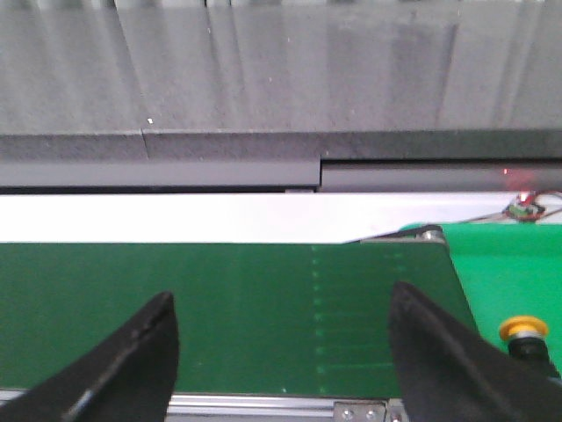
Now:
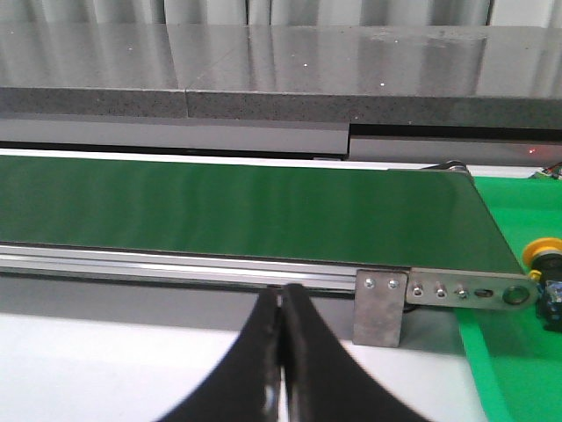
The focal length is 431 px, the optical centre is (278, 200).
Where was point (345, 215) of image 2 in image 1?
[320, 318]
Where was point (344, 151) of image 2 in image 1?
[317, 182]
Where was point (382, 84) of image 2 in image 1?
[352, 112]
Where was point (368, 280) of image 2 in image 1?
[346, 412]
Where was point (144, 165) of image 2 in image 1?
[103, 249]
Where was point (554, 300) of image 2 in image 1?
hidden
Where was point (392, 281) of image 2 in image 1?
[370, 412]
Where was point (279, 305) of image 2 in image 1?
on the gripper
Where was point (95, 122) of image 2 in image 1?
[47, 165]
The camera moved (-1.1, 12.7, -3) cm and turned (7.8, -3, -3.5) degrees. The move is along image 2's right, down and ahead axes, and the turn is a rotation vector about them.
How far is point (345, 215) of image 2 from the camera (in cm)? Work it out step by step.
Same point in image 1: (320, 318)
Lens distortion: small
Corrected for the turn = (320, 318) rotated by (-7.8, 3, 3.5) degrees = (336, 388)
Disparity in y = 388 - 215 = 173 px
Pixels from centre = 388 - 200 = 188 px
Depth = (focal length * move down - pixels from centre * move ahead) / disparity = (431 * 12.7 - 188 * (-3)) / 173 = (5473.7 - (-564)) / 173 = 6037.7 / 173 = 34.9 cm
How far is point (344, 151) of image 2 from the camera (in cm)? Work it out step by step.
Same point in image 1: (317, 182)
Lens distortion: small
Corrected for the turn = (317, 182) rotated by (-7.8, 3, 3.5) degrees = (339, 244)
Disparity in y = 244 - 151 = 93 px
Pixels from centre = 244 - 200 = 44 px
Depth = (focal length * move down - pixels from centre * move ahead) / disparity = (431 * 12.7 - 44 * (-3)) / 93 = (5473.7 - (-132)) / 93 = 5605.7 / 93 = 60.3 cm
